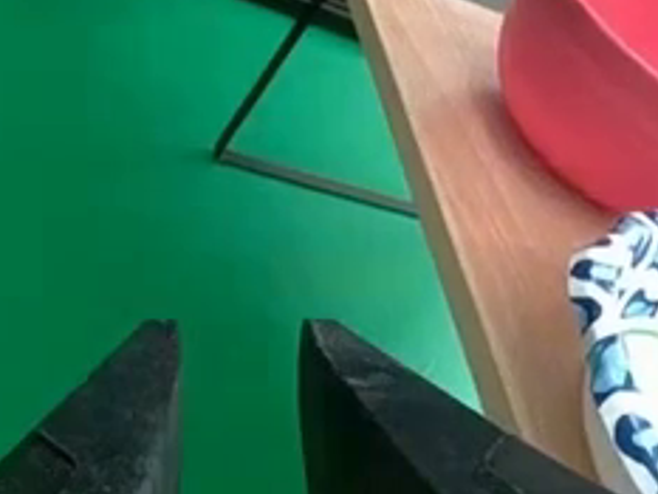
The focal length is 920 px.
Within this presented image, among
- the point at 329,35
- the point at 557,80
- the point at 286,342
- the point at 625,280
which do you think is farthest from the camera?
the point at 329,35

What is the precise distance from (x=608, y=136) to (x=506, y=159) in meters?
0.045

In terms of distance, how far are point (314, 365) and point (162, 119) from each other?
457mm

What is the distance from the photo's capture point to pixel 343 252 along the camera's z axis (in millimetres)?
551

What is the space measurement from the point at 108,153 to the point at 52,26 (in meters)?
0.107

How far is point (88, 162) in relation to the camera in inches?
18.96

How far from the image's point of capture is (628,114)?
354 mm

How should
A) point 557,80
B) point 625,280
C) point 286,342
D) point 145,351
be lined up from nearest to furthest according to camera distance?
1. point 145,351
2. point 625,280
3. point 557,80
4. point 286,342

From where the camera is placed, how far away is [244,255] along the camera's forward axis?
1.647ft

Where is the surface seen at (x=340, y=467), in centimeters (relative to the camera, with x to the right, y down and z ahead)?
(0.1, 2.2, 9.3)

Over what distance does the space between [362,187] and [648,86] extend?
10.84 inches

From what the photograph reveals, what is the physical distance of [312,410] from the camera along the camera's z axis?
0.335 feet

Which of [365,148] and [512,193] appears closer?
[512,193]

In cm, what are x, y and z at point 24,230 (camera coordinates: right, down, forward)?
(-14.7, -0.8, 42.7)

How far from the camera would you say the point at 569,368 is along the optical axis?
325mm

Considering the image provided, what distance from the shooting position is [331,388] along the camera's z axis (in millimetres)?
94

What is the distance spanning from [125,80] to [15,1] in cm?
8.4

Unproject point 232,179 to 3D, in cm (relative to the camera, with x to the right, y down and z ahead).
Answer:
(-5.8, -4.0, 53.9)

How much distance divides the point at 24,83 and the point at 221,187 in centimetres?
12.7

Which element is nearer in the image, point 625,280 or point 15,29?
point 625,280

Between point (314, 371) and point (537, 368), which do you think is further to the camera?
point (537, 368)

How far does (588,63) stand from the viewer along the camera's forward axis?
1.169 feet

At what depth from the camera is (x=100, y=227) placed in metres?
0.455
